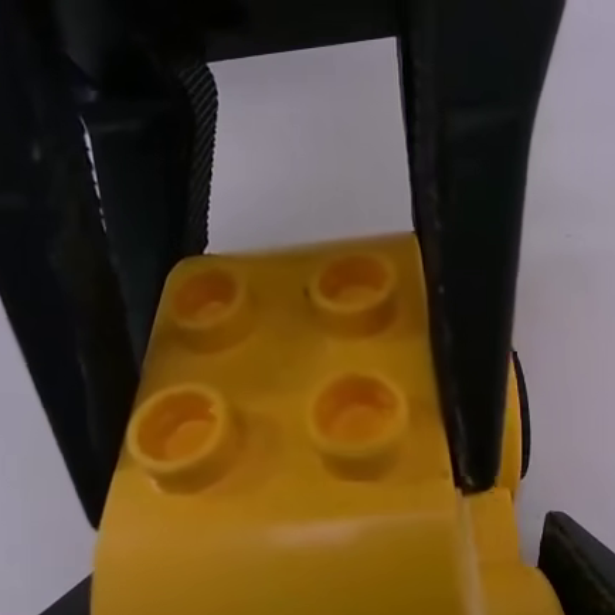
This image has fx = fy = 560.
Camera frame question: should the TCP go up or down to point at the studded block at (281, 369)? Answer: up
camera to the studded block at (281, 369) distance pls
(in cm) Number only. Answer: 6.2
How far sideways must you move the gripper to be aligned with the studded block at (281, 369) in cm? Answer: 0.9 to the left
